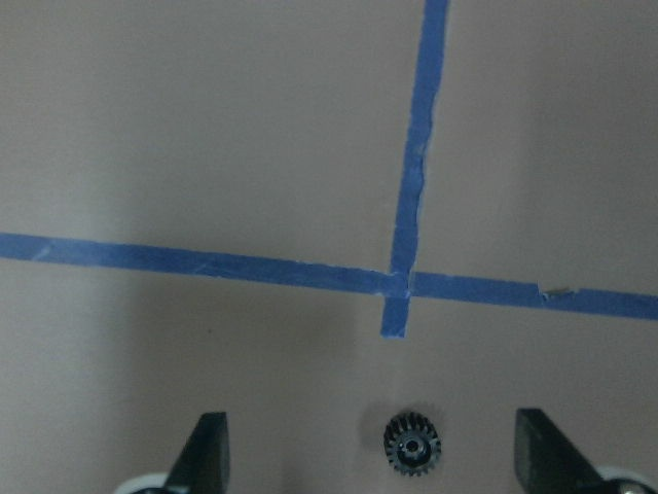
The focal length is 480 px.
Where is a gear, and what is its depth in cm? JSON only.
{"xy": [412, 445], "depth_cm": 19.1}
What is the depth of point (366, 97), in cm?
18.0
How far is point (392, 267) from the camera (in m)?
0.187
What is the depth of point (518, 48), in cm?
17.8
